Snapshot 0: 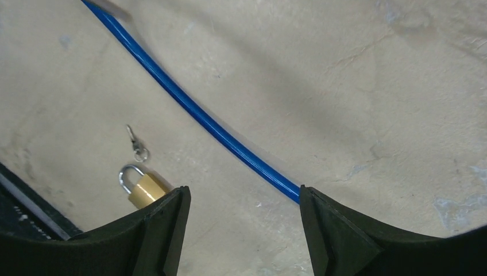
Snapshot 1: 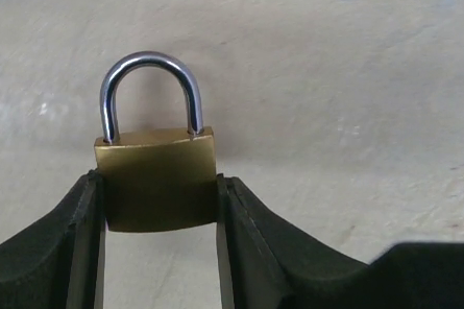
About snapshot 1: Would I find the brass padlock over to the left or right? left
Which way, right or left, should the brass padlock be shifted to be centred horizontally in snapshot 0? right
